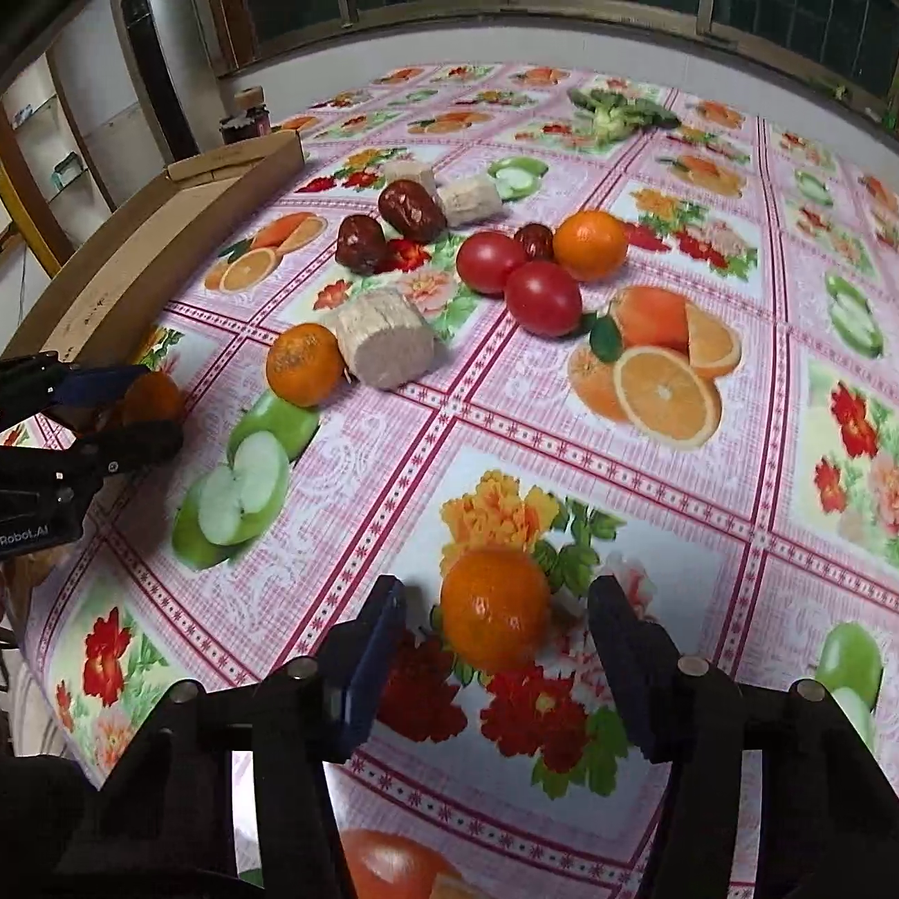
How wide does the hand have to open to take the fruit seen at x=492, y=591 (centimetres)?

2.7 cm

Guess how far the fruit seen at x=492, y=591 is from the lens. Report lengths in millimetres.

98 mm

